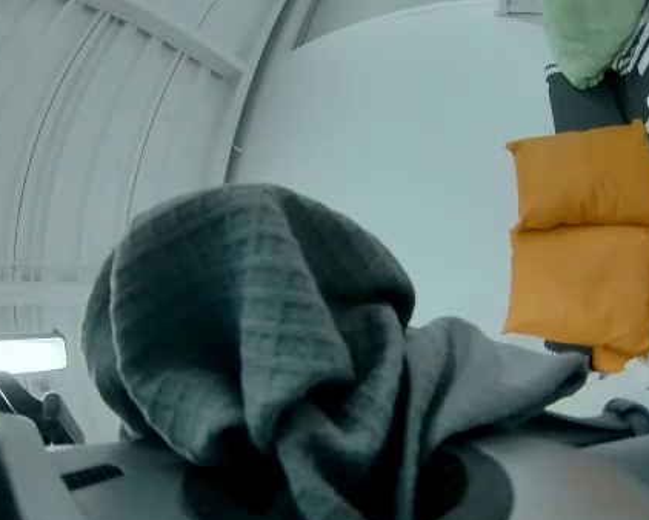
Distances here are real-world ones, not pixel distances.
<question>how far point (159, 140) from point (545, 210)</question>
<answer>Around 192 cm.</answer>
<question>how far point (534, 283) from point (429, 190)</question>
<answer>Around 50 cm.</answer>
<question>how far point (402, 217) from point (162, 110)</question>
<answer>Around 161 cm.</answer>
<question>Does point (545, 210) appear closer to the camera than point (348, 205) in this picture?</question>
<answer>Yes</answer>
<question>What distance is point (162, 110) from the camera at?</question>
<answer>It's roughly 124 cm from the lens.</answer>
